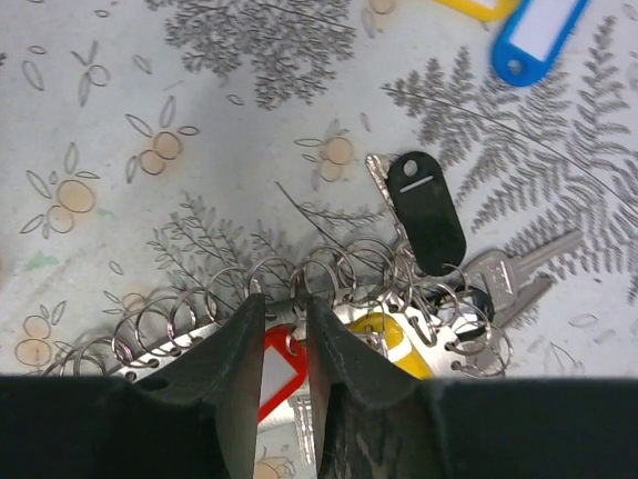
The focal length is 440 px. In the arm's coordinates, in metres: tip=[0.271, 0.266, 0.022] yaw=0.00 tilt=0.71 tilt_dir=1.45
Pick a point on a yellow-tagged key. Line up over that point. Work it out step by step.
Yellow-tagged key: pixel (405, 356)
Spot straight below the gripper: (280, 294)
Gap right in the picture ≈ 0.049 m
Gap up in the picture ≈ -0.025 m
Picture right, in the arm's axes = (cos(yaw), sin(yaw)) = (cos(0.00), sin(0.00)) = (1.000, 0.000)
Picture up, in the arm's axes = (-sin(yaw), cos(yaw)) = (0.000, 1.000)
Move = gap right · picture right + gap up · picture up = 0.049 · (1.000, 0.000) + (-0.025) · (0.000, 1.000) = (0.049, -0.025) m
New position = tip + move = (0.271, 0.266) + (0.049, -0.025) = (0.320, 0.241) m
Length of the move = √(0.049² + (-0.025)²) = 0.055 m
Lined up already (within 0.02 m)? 0.055 ≥ 0.02, so no
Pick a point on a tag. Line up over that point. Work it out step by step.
Tag: pixel (533, 37)
Spot straight below the gripper: (280, 294)
Gap right in the picture ≈ 0.090 m
Gap up in the picture ≈ 0.094 m
Picture right, in the arm's axes = (cos(yaw), sin(yaw)) = (cos(0.00), sin(0.00)) = (1.000, 0.000)
Picture up, in the arm's axes = (-sin(yaw), cos(yaw)) = (0.000, 1.000)
Move = gap right · picture right + gap up · picture up = 0.090 · (1.000, 0.000) + 0.094 · (0.000, 1.000) = (0.090, 0.094) m
New position = tip + move = (0.271, 0.266) + (0.090, 0.094) = (0.361, 0.360) m
Length of the move = √(0.090² + 0.094²) = 0.130 m
Lined up already (within 0.02 m)? 0.130 ≥ 0.02, so no
